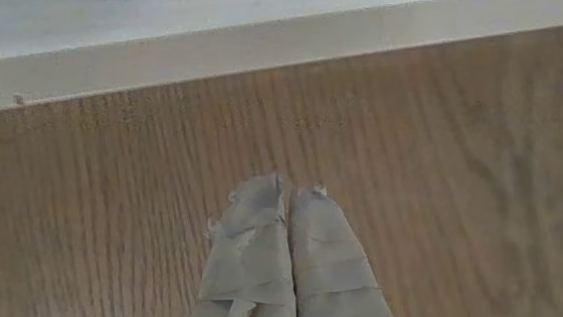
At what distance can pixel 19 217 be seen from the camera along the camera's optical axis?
261mm

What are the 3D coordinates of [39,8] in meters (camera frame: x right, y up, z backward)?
(-0.074, 0.045, -0.197)

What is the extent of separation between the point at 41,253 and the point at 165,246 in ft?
0.172

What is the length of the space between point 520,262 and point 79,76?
0.228 meters

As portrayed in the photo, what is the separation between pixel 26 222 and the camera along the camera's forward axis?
0.859ft

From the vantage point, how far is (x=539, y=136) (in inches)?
13.00

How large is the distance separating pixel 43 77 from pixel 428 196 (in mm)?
179

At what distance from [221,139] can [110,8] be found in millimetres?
92

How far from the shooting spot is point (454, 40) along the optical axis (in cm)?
31.1

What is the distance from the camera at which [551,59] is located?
328 millimetres

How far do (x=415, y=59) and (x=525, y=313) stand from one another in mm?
141

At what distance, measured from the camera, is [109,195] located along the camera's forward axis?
0.890 ft

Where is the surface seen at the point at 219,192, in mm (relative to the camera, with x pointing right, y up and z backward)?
(-29, -15, -285)

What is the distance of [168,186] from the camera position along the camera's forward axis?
10.97 inches

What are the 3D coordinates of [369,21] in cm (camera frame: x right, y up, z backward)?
(3.5, 5.7, -28.6)

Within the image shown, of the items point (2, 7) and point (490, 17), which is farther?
point (490, 17)

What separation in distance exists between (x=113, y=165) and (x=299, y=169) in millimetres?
81

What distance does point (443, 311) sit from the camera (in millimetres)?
324

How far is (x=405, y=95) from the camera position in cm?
30.8

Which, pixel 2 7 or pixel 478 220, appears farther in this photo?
pixel 478 220
